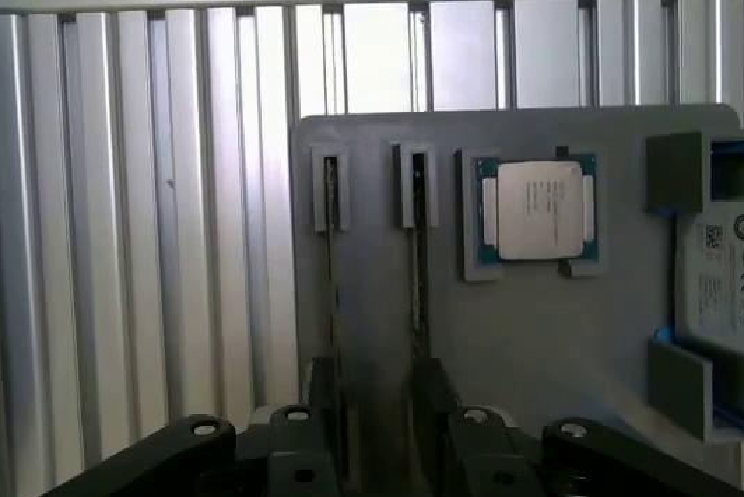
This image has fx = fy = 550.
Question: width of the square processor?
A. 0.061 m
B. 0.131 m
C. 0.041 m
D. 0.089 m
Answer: C. 0.041 m

